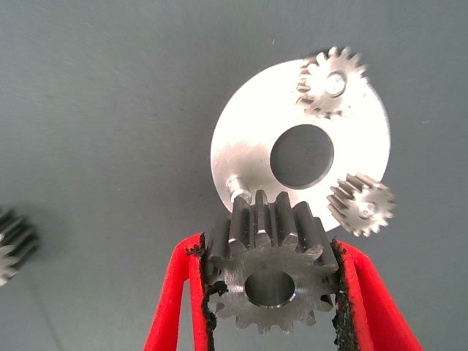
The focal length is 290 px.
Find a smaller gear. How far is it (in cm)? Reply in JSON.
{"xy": [272, 272], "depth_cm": 8.8}
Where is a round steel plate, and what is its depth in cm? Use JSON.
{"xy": [246, 142], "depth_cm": 21.8}
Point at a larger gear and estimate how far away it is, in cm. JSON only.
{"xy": [12, 245], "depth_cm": 21.0}
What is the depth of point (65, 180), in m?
0.217
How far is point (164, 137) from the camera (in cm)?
21.4
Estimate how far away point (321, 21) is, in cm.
20.2
